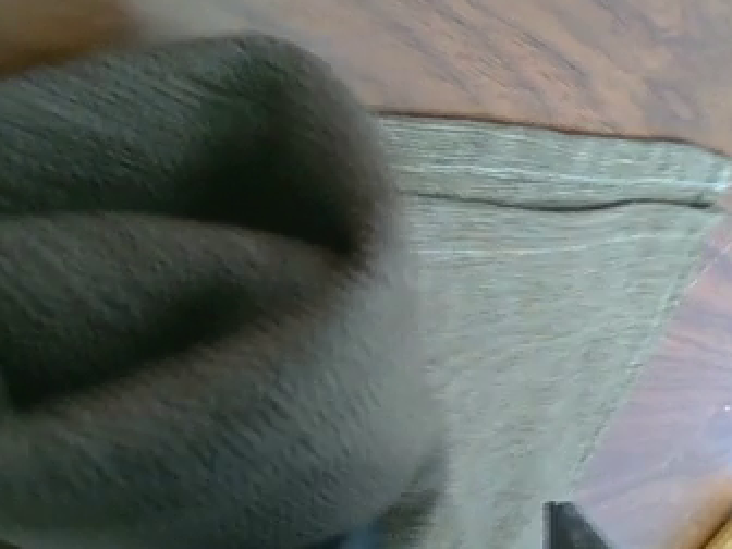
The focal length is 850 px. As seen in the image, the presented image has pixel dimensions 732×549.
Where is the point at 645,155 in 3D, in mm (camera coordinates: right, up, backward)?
(62, 27, -186)

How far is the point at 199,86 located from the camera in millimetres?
96

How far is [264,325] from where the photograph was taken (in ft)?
0.304

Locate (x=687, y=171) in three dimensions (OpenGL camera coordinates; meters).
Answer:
(0.080, 0.026, -0.205)

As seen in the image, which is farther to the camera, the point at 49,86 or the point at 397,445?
the point at 397,445

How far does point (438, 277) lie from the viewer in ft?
0.517

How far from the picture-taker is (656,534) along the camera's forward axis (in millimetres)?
436

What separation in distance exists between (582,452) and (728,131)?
0.357 ft

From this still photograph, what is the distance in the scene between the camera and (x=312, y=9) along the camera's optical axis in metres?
0.109

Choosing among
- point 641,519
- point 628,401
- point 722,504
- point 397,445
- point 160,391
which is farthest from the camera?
point 722,504

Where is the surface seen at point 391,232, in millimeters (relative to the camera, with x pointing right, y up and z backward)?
(3, 5, -101)

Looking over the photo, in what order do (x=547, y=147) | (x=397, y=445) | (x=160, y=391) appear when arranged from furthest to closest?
(x=547, y=147), (x=397, y=445), (x=160, y=391)

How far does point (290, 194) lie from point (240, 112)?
0.035ft

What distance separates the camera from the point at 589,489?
29.9cm

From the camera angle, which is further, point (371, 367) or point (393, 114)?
point (393, 114)

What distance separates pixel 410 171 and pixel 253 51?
0.141 ft

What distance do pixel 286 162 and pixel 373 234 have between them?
1.3cm

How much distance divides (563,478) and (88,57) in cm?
20.7

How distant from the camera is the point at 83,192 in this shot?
9.5 cm

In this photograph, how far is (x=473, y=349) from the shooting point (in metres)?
0.180

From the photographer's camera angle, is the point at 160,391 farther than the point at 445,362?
No

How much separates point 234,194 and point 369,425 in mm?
31

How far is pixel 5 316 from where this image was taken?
8.8cm
